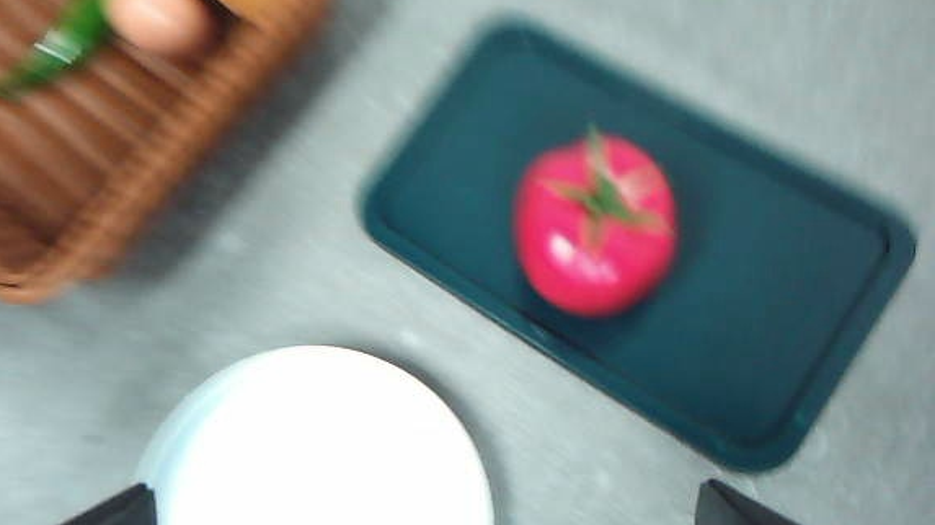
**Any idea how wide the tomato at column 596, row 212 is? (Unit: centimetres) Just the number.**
7.7

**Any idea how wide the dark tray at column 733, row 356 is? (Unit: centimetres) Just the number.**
16.1

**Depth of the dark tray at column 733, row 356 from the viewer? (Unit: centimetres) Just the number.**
37.7

